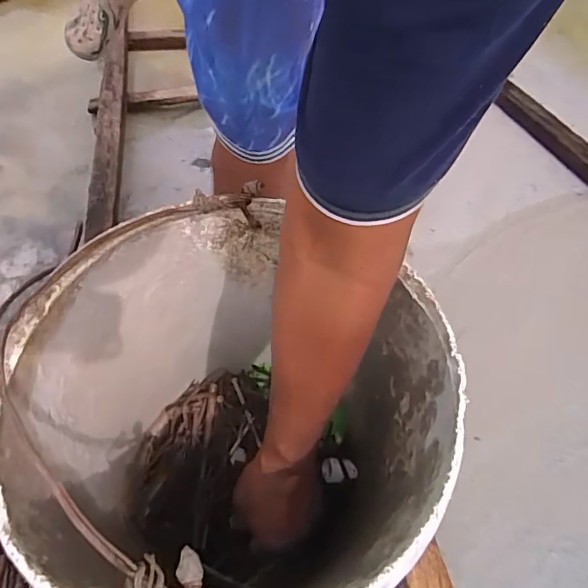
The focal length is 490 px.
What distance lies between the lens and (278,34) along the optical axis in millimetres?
424

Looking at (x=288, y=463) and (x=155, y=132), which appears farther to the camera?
(x=155, y=132)

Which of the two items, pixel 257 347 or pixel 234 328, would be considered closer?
pixel 234 328

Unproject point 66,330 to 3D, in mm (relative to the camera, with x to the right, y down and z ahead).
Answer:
(-181, 27, 397)

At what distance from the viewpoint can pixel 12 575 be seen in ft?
1.904

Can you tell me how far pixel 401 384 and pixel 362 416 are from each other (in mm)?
137

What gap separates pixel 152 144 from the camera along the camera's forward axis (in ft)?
3.754

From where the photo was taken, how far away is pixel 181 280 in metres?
0.479

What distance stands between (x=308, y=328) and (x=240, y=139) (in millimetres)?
244

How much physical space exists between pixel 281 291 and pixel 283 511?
0.761ft

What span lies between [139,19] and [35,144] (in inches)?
23.23

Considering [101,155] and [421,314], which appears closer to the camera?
[421,314]

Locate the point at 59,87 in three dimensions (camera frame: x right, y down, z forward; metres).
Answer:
(-0.662, -0.587, 1.349)

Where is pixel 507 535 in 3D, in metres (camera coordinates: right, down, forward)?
(0.268, 0.300, 0.652)

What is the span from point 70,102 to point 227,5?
3.481 ft

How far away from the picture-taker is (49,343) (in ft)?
1.260

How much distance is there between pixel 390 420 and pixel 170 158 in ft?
2.758

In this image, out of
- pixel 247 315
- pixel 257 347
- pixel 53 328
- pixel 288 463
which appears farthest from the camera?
pixel 257 347

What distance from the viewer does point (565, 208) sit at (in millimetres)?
1085

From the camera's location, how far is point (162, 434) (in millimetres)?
658

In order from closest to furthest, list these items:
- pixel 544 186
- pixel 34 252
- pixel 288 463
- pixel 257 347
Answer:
pixel 288 463, pixel 257 347, pixel 34 252, pixel 544 186

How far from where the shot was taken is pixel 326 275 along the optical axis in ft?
1.031

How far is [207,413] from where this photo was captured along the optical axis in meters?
0.625
